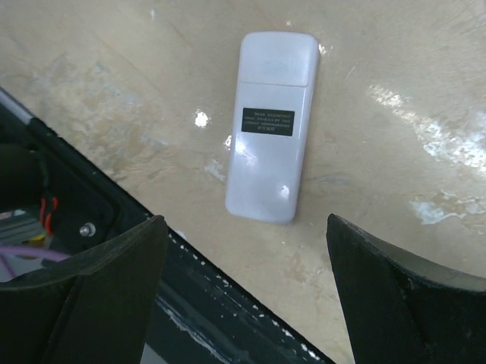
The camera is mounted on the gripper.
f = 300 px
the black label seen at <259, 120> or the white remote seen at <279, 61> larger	the white remote
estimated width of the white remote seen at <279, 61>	2 inches
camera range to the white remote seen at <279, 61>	8 inches
